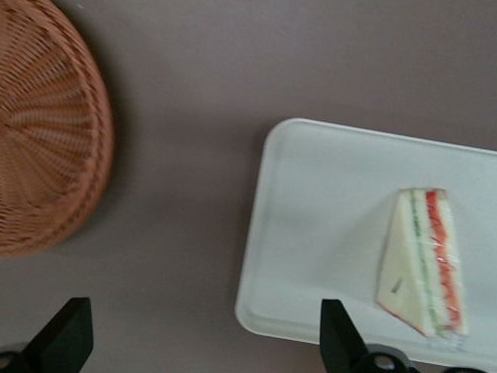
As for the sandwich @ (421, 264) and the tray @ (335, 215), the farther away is the tray.
